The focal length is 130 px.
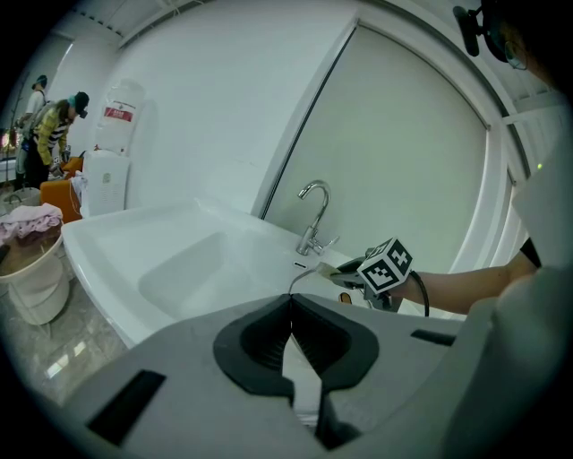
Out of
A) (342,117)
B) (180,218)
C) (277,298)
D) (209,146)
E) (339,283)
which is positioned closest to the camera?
(277,298)

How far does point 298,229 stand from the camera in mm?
689

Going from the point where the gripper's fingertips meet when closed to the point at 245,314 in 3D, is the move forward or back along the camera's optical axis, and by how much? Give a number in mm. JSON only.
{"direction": "back", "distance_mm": 39}

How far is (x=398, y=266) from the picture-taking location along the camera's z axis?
7.33 inches

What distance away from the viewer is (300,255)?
49.3 centimetres

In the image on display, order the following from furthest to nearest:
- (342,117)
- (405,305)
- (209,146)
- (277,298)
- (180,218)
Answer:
(342,117) → (209,146) → (405,305) → (180,218) → (277,298)

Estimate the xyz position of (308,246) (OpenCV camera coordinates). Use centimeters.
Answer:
(7.6, 6.3, 48.3)

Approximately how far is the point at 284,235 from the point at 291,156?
1.296ft

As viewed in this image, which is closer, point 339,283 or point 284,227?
point 339,283

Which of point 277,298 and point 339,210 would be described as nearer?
point 277,298

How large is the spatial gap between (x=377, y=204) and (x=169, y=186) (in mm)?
1087

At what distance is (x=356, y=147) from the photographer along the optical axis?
587 millimetres

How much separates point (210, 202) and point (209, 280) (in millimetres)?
335

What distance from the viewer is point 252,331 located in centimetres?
6.0

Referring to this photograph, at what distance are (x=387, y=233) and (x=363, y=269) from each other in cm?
60.2

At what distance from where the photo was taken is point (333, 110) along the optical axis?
0.56 meters

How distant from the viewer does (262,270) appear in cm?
45.6

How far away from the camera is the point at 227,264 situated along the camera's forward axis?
441 millimetres

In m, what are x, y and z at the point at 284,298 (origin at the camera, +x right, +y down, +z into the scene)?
(-0.002, 0.053, 0.095)

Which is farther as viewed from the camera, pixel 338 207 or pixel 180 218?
pixel 338 207

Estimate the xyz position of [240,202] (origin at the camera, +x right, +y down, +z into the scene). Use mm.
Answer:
(-193, -110, 534)

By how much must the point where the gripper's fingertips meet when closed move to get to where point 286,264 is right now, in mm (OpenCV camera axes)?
(-10, 72, 347)

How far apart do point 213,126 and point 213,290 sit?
2.138 ft

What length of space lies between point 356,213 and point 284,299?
678 millimetres

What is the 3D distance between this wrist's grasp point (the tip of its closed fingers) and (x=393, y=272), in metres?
0.19

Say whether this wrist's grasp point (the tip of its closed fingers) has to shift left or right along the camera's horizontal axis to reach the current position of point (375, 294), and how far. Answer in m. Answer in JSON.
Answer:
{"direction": "right", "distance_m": 0.170}

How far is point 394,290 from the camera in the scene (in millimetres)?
222
